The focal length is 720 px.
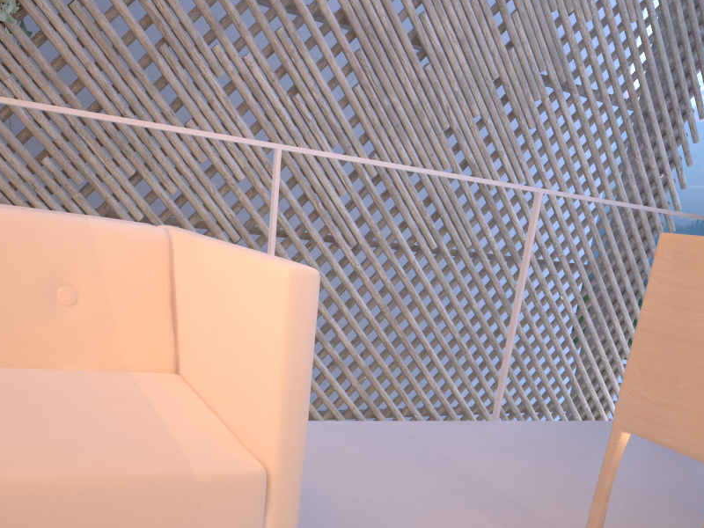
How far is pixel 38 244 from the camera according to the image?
0.80 m

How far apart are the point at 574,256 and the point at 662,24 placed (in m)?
1.13

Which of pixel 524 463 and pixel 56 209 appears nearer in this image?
pixel 524 463

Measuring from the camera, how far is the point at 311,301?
1.73 ft

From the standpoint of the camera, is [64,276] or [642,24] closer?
[64,276]

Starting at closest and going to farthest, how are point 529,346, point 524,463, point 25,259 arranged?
point 25,259 < point 524,463 < point 529,346

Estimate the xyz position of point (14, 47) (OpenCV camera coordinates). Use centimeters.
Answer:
(-104, -62, 261)

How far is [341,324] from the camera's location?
4.66 meters

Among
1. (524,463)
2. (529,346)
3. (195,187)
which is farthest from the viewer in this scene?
(529,346)

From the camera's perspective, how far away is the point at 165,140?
9.39ft

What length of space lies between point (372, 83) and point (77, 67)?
3.67 feet

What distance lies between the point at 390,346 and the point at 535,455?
2.06 meters

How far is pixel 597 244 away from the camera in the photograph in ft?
13.2

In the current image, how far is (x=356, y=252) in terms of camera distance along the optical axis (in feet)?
11.0

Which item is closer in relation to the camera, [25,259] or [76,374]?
[76,374]

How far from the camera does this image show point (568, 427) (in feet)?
5.43

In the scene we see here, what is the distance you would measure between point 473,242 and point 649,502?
2490 millimetres

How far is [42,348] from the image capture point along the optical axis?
77 centimetres

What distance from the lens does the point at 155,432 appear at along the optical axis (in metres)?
0.57

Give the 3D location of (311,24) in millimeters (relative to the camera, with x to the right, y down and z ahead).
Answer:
(-148, -814, 3105)

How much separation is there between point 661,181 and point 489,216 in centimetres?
112

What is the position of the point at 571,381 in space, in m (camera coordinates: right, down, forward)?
(1.23, 0.63, 4.10)

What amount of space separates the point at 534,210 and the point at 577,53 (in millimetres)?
2371
